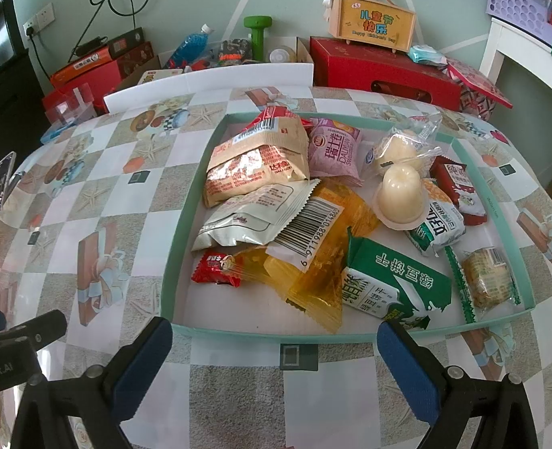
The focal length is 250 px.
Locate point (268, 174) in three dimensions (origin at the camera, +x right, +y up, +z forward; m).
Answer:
(-0.005, 0.036, 0.174)

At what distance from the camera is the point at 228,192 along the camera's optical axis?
19.6 centimetres

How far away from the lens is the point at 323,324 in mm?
134

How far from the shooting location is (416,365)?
0.062 meters

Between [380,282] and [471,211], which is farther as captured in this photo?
[471,211]

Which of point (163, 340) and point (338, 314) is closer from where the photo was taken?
point (163, 340)

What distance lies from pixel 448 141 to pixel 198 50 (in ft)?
1.965

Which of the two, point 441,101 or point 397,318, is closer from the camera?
point 397,318

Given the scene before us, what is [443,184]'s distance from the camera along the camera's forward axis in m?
0.201

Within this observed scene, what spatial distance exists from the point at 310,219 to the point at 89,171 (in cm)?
30.6

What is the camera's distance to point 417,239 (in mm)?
172

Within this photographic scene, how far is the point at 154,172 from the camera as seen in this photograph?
0.817 ft

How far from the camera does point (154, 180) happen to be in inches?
9.46

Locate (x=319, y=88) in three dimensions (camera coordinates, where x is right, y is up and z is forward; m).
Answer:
(0.069, 0.219, 0.350)

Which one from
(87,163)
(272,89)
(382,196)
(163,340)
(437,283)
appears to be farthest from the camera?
(272,89)

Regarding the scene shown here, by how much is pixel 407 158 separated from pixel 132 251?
9.82 inches

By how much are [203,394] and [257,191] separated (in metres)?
0.141

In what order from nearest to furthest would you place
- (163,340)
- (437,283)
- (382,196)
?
(163,340)
(437,283)
(382,196)

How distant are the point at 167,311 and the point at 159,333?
58 mm

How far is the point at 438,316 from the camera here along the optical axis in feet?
0.480

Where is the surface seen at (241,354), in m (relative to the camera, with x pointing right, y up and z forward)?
(-0.022, -0.082, 0.141)

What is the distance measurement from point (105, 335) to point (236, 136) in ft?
0.616

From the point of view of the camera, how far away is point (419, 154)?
0.180 m
